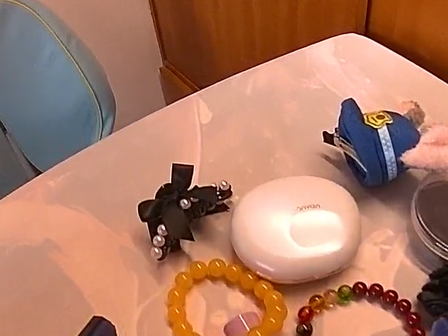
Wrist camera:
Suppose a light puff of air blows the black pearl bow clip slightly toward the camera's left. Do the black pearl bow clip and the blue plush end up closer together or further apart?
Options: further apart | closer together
further apart
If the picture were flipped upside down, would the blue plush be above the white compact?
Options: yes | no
no
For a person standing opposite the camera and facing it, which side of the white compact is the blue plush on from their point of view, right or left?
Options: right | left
left
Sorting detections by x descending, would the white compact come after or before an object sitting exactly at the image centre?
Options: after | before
before
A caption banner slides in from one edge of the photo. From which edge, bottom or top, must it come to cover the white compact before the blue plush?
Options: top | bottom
bottom
